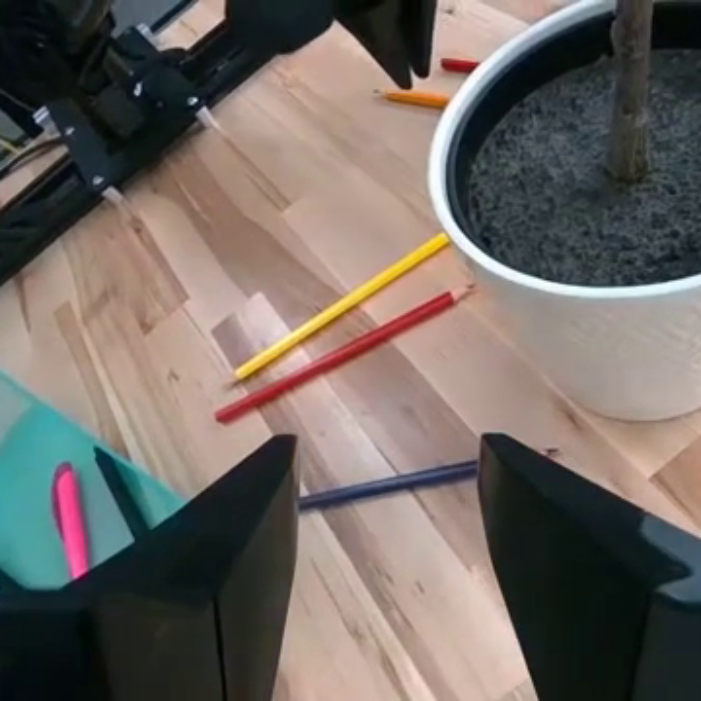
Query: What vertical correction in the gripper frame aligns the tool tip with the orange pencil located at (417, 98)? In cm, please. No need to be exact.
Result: 7 cm up
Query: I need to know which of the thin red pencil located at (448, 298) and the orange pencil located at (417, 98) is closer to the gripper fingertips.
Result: The thin red pencil
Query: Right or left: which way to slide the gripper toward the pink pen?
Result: Left
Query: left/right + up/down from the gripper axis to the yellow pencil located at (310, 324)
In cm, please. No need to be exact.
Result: 3 cm left; 7 cm down
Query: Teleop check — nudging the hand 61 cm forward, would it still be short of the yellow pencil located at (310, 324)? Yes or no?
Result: No
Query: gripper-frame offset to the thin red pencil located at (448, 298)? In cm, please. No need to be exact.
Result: 5 cm right; 4 cm down; 25 cm forward
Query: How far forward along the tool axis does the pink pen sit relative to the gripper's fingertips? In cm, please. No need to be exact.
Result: About 24 cm
